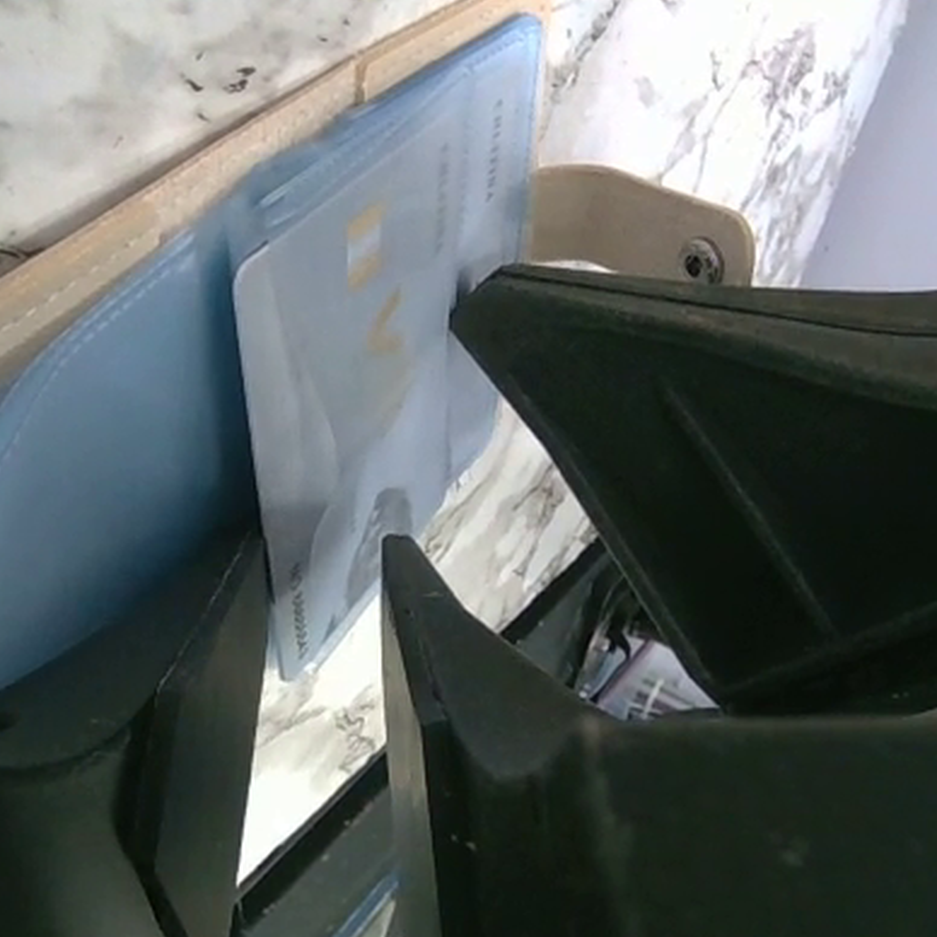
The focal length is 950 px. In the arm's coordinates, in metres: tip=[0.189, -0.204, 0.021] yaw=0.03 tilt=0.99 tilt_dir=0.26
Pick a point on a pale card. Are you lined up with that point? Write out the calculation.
Pale card: pixel (344, 368)
Where the gripper would land if lowered straight down: (300, 551)
Gap right in the picture: about 0.013 m
Gap up in the picture: about 0.028 m
Picture right, in the arm's axes = (cos(yaw), sin(yaw)) = (cos(0.03), sin(0.03)) = (1.000, 0.030)
Picture up, in the arm's axes = (-sin(yaw), cos(yaw)) = (-0.030, 1.000)
Move = gap right * picture right + gap up * picture up = 0.013 * (1.000, 0.030) + 0.028 * (-0.030, 1.000) = (0.012, 0.028) m
Goal = tip + move = (0.189, -0.204) + (0.012, 0.028) = (0.201, -0.176) m
Length of the move = sqrt(0.012^2 + 0.028^2) = 0.030 m
Lined up (within 0.02 m)? 0.030 >= 0.02, so no
